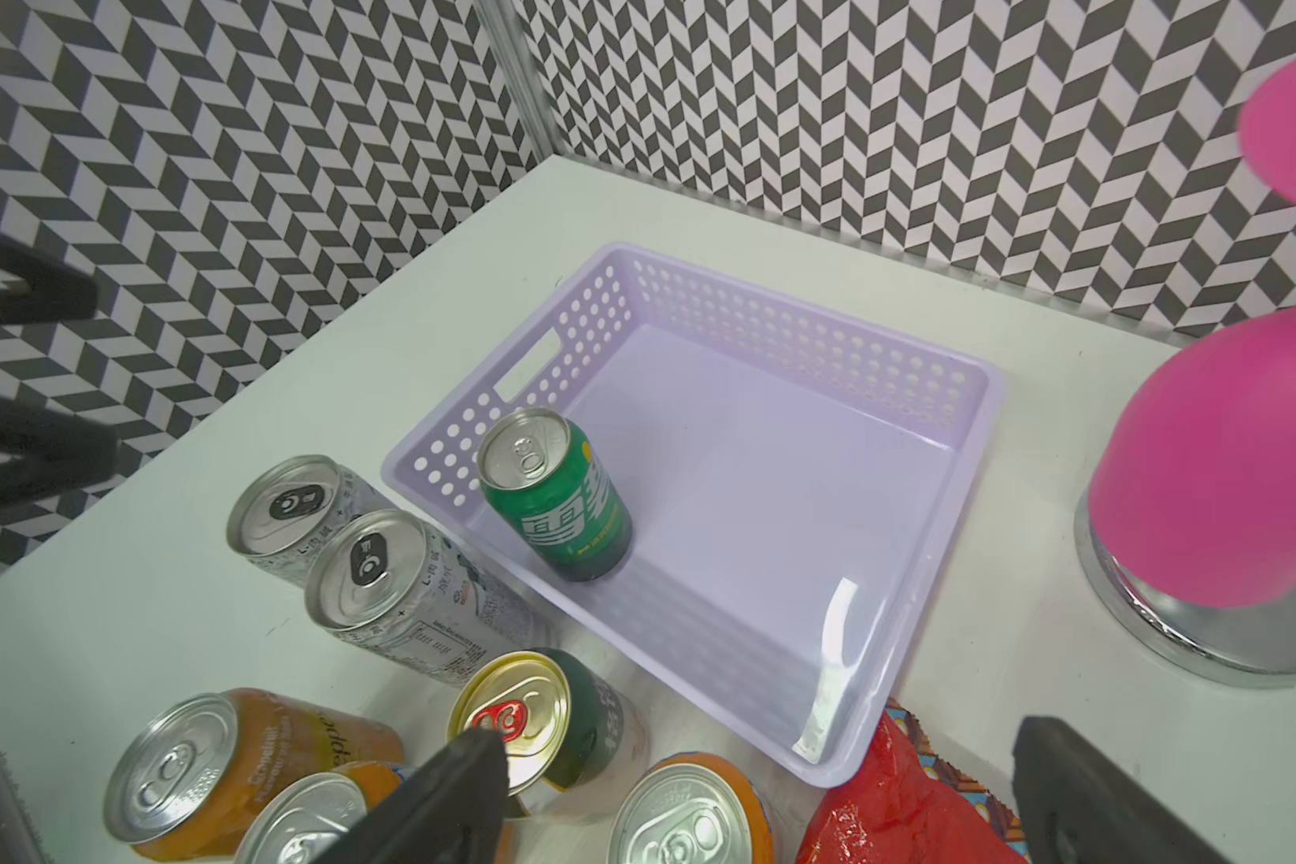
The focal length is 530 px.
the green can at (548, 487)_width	0.060 metres
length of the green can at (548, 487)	0.119 metres
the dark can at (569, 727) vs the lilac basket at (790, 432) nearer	the dark can
